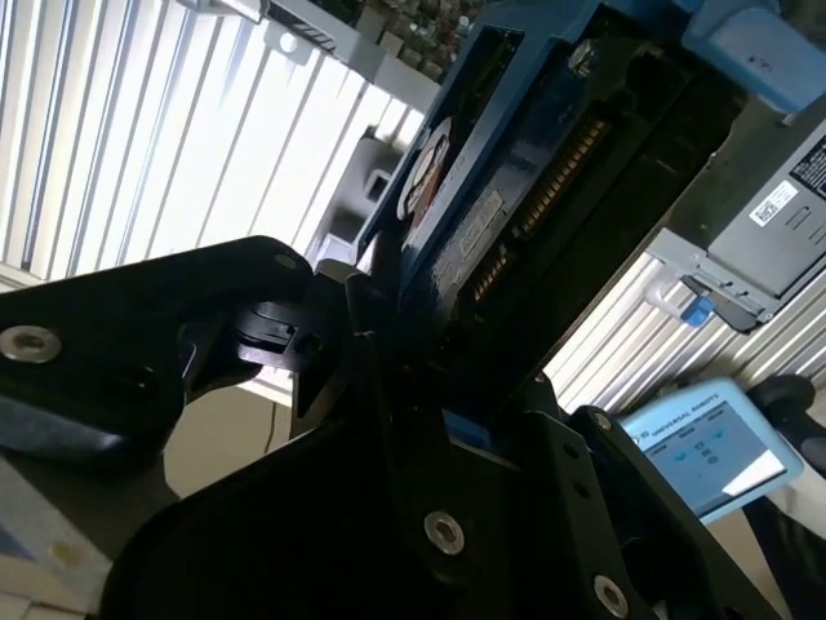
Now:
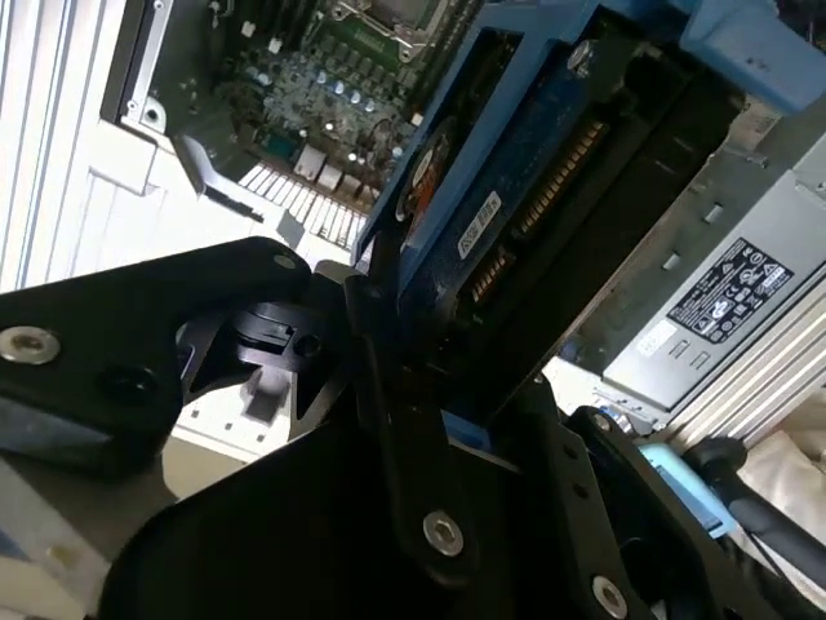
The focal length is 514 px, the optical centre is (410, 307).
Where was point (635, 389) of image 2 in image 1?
[742, 269]
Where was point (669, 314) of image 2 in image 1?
[792, 172]
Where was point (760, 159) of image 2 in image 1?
out of view
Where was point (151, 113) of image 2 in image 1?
out of view
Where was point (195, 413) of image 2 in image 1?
hidden
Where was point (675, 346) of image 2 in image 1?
[795, 214]
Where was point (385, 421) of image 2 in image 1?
on the gripper
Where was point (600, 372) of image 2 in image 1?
[705, 247]
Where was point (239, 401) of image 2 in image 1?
hidden
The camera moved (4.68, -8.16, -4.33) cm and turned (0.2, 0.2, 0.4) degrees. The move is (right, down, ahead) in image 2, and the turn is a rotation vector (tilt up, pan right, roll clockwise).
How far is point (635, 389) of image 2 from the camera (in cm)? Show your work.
In image 1: (742, 269)
Lens distortion: small
Corrected for the turn = (742, 269) rotated by (-0.2, -0.2, -0.4) degrees = (739, 269)
Shift in y = 269 - 389 = -120 px
Pixels from centre = 269 - 307 = -38 px
Depth = (focal length * move down - pixels from centre * move ahead) / shift = (514 * (-8.16) - (-38) * (-4.33)) / (-120) = (-4194.24 - 164.54) / (-120) = -4358.78 / (-120) = 36.3 cm
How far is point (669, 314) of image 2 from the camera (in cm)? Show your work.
In image 1: (792, 172)
Lens distortion: small
Corrected for the turn = (792, 172) rotated by (-0.2, -0.2, -0.4) degrees = (788, 172)
Shift in y = 172 - 314 = -142 px
Pixels from centre = 172 - 307 = -135 px
Depth = (focal length * move down - pixels from centre * move ahead) / shift = (514 * (-8.16) - (-135) * (-4.33)) / (-142) = (-4194.24 - 584.55) / (-142) = -4778.79 / (-142) = 33.7 cm
